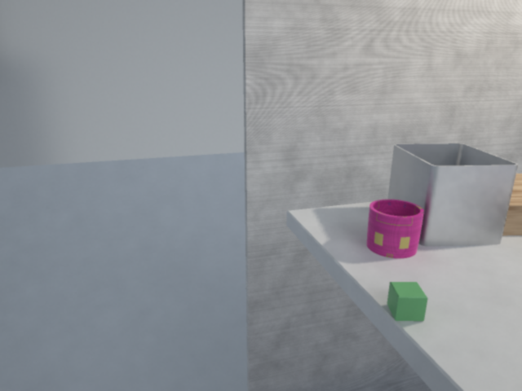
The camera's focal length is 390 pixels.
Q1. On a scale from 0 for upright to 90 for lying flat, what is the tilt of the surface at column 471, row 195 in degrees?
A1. 0

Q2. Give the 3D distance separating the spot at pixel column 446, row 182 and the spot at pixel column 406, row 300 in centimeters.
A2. 20.8

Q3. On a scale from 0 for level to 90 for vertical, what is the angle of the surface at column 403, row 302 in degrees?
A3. 90

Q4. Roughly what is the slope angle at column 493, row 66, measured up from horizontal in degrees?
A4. 90

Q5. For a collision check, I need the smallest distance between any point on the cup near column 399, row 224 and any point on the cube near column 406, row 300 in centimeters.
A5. 10.3

